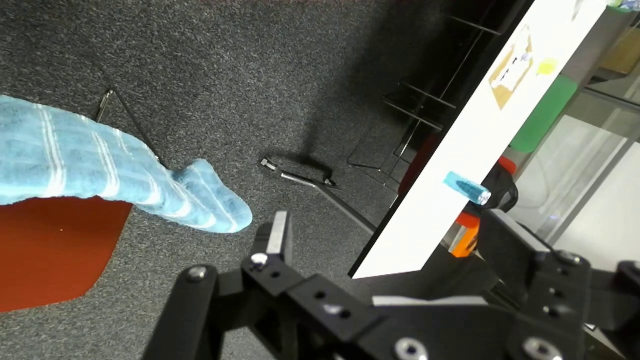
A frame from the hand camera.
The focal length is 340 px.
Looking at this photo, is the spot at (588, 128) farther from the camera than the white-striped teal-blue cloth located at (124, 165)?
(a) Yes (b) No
a
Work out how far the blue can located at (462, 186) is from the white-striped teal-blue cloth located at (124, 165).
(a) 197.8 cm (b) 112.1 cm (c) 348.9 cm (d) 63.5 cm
b
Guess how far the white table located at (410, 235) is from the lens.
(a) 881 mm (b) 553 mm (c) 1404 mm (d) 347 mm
c
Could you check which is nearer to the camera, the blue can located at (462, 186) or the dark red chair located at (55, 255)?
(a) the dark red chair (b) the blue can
a
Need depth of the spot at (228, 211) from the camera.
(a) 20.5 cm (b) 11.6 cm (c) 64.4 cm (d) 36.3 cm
c
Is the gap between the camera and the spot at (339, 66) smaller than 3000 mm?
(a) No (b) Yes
b
